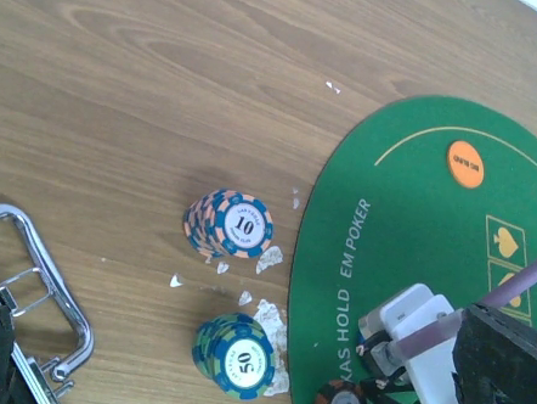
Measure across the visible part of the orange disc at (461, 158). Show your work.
Actual size ≈ 5.0 cm
Edge pixels: (454, 142), (476, 187)
Size in the image = sqrt((476 - 454)^2 + (187 - 142)^2) = 50 px
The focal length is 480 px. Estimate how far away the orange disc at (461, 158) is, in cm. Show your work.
Distance from the camera = focal length * actual size / size in the image = 480 * 5.0 / 50 = 48.0 cm
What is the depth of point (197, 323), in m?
0.32
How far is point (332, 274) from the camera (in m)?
0.37
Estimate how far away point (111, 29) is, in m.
0.35
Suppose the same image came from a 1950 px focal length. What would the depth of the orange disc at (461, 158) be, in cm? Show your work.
Distance from the camera = focal length * actual size / size in the image = 1950 * 5.0 / 50 = 195.0 cm
